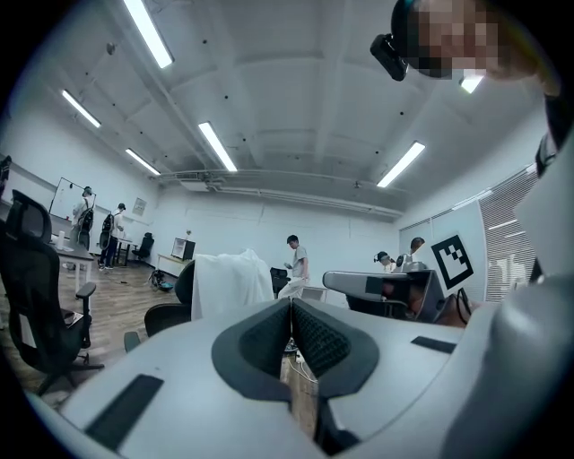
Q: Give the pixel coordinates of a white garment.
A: [229, 281]
